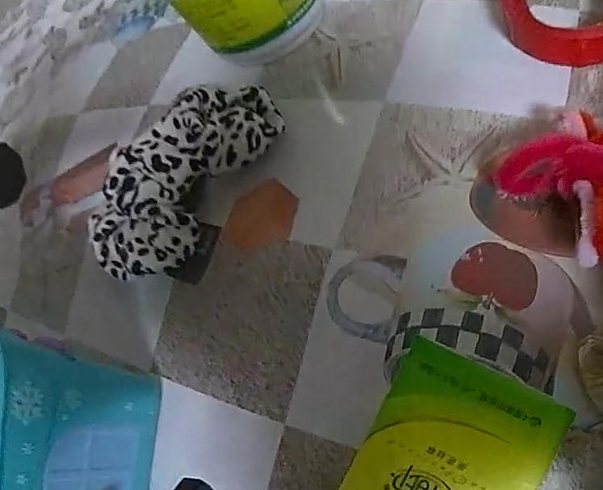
Q1. The surface at [381, 77] is how far from the camera?
A: 18.9cm B: 31.3cm
A1. A

Q2. which is deeper the surface at [227, 140] or the surface at [57, 108]
A: the surface at [227, 140] B: the surface at [57, 108]
A2. B

Q3. From this vantage point, how far off is the surface at [4, 190]?
A: 12.4cm B: 25.9cm
A3. A

